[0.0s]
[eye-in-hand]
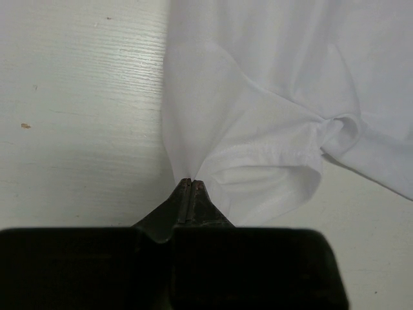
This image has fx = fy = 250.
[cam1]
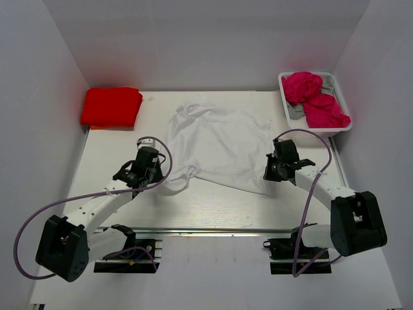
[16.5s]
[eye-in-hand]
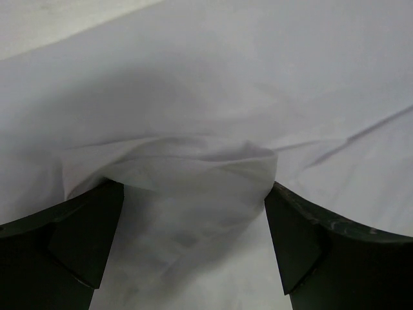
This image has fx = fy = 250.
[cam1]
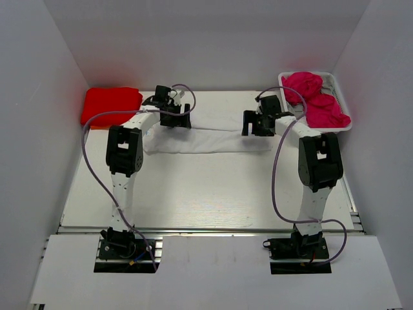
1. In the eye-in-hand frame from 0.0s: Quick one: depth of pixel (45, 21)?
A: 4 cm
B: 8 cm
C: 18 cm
C: 18 cm
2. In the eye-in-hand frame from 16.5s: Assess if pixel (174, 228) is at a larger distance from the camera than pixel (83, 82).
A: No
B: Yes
B: Yes
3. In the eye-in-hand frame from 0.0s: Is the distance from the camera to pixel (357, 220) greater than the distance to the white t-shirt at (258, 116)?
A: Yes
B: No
A: Yes
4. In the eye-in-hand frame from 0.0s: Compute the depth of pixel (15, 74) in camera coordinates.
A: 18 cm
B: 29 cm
A: 18 cm
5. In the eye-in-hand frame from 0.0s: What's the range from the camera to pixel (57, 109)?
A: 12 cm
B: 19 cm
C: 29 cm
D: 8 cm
B: 19 cm
